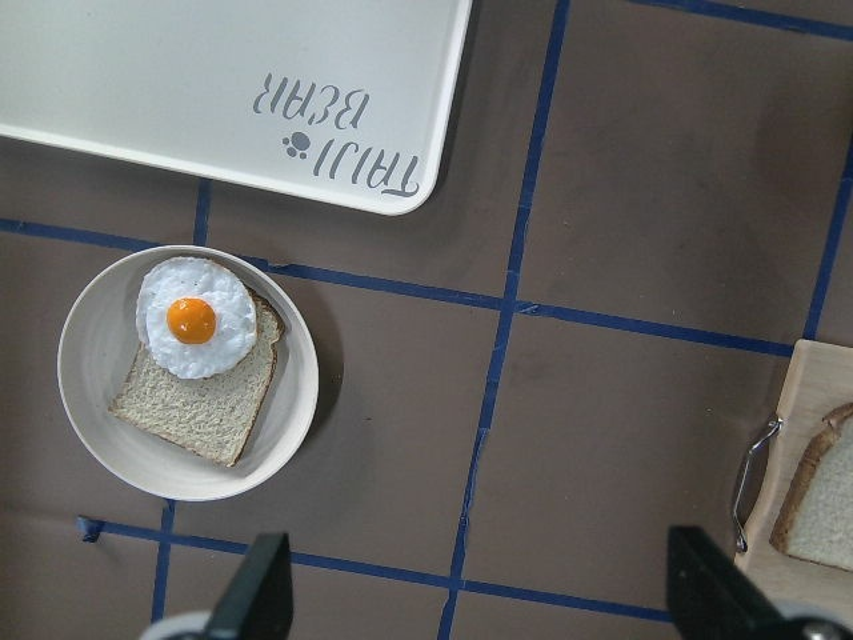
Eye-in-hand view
Distance between end-effector fingertips and the plate at x=93, y=400? Approximately 16.6 in.
How far must the jaws travel forward to reach the level of the bread at x=820, y=492? Approximately 12.0 in.
Camera view: the bread at x=820, y=492 left or right of the gripper? Right.
